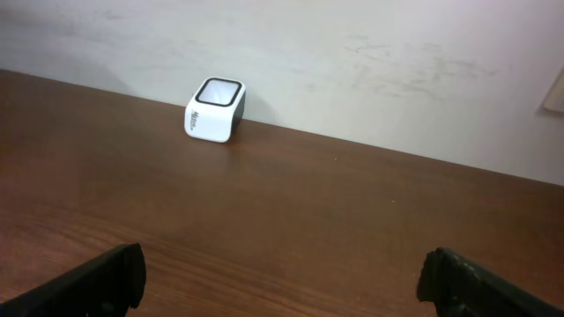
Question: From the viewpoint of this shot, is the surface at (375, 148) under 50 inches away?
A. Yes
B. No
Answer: A. Yes

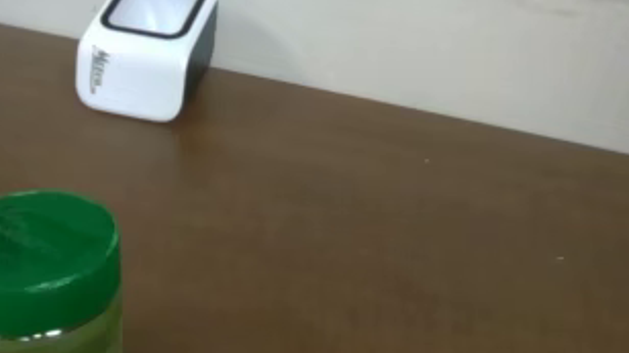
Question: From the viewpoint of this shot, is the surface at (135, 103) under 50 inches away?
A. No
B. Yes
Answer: B. Yes

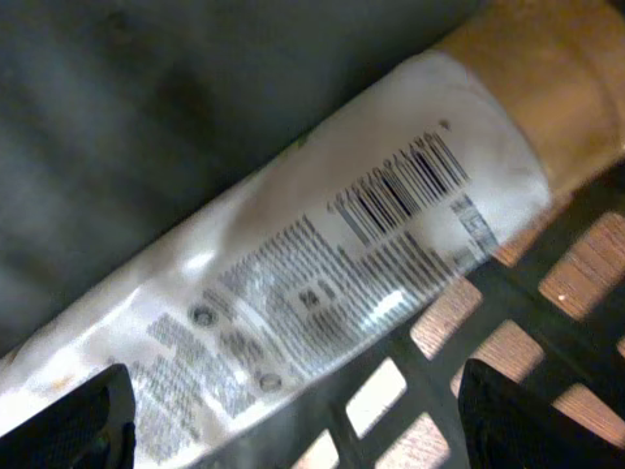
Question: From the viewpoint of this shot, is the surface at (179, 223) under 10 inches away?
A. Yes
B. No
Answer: A. Yes

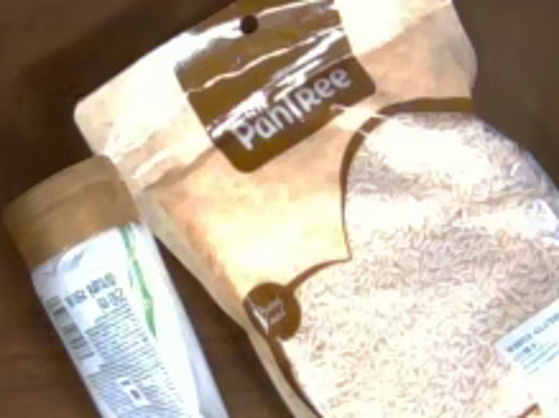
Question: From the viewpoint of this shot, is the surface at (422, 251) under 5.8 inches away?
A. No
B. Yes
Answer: A. No

